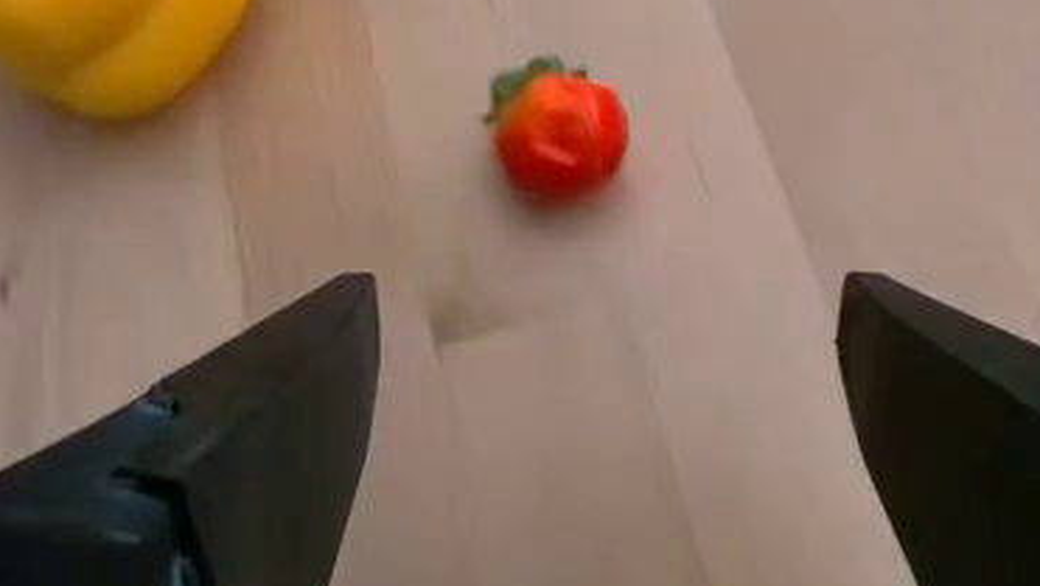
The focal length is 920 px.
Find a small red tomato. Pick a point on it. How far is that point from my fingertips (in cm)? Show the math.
Where the fingertips would meet: pixel (620, 322), depth ≈ 10.9 cm
Small red tomato: pixel (553, 113), depth ≈ 21.3 cm
Forward = object depth - fingertip depth = 21.3 - 10.9 = 10.4 cm
Right of the fingertips ≈ -0.5 cm
Down from the fingertips ≈ -3.1 cm
Distance = √(forward² + right² + down²) = √(10.4² + (-0.5)² + (-3.1)²) = 10.9 cm
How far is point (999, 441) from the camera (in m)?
0.080
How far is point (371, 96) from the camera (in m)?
0.254
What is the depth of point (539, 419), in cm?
21.9
